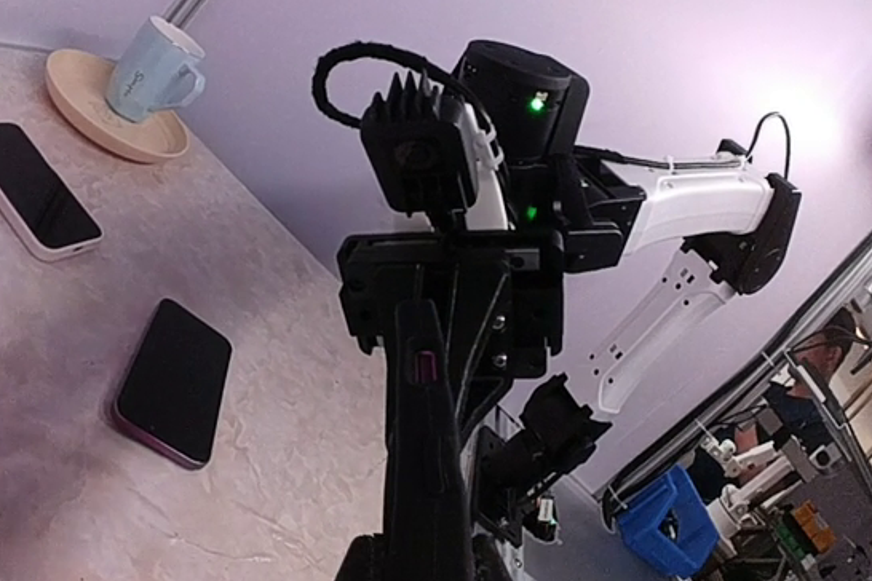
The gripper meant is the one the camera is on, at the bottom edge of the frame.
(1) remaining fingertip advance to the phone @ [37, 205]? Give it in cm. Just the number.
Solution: 28.4
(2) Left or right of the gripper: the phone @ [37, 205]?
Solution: left
